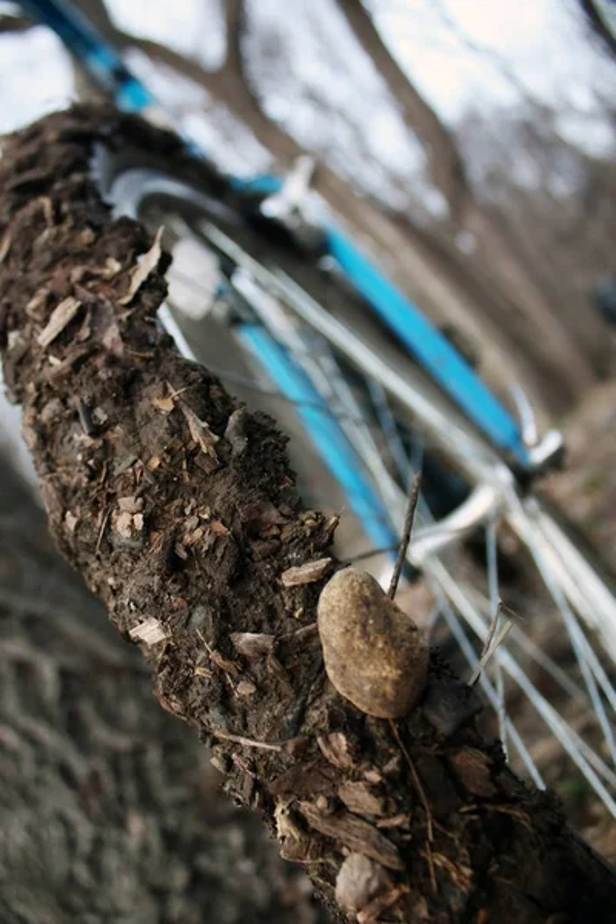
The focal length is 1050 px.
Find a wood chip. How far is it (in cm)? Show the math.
Pixel: (354, 835)
Edges: (299, 806), (404, 864)
Size in the image = √((404 - 299)² + (864 - 806)²) = 120 px
Physical size ≈ 2.5 cm
Distance from the camera = focal length · physical size / size in the image = 1050 · 2.5 / 120 = 21.9 cm
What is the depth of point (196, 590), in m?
0.253
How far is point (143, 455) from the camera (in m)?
0.273
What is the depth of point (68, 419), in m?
0.292
